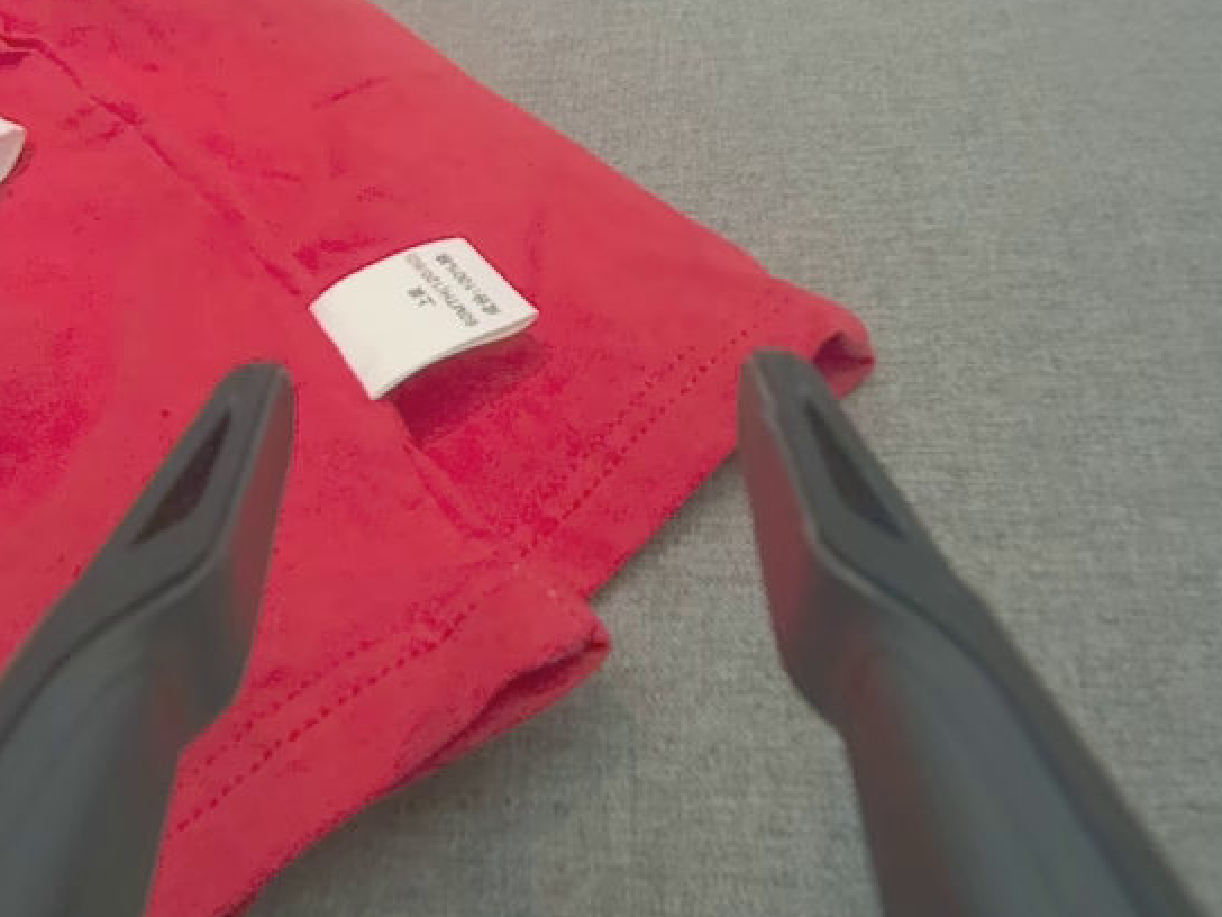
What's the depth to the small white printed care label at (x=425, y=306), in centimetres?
Around 18.0cm.
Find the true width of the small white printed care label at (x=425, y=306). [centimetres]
It's about 2.9cm across.
